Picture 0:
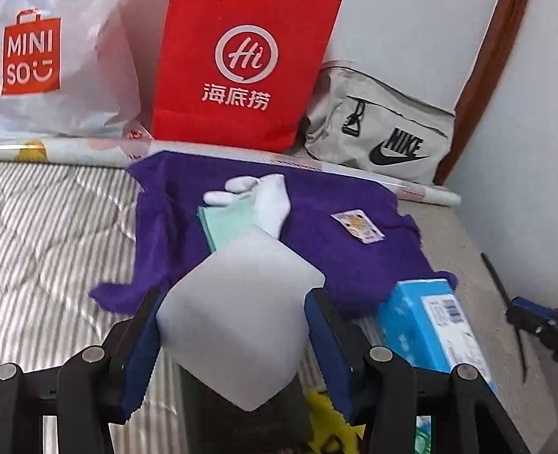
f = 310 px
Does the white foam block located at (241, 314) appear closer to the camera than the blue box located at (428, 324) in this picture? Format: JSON {"estimate": true}
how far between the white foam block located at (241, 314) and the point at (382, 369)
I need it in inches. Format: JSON {"estimate_in": 2.3}
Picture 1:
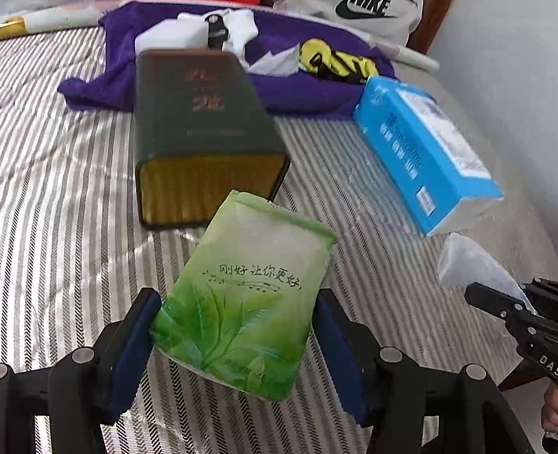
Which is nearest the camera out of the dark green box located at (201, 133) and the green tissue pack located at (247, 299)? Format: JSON {"estimate": "green tissue pack"}
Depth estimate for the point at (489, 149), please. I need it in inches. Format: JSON {"estimate_in": 18.2}
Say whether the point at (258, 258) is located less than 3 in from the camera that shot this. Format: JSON {"estimate": false}
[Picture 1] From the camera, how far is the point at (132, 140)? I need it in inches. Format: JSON {"estimate_in": 8.4}
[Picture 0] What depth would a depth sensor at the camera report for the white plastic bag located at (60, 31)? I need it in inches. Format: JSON {"estimate_in": 8.8}
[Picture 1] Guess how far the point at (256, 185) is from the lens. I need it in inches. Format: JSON {"estimate_in": 6.8}
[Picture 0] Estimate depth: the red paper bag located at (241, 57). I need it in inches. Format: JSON {"estimate_in": 14.6}
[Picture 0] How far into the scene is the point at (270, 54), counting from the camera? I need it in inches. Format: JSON {"estimate_in": 14.8}
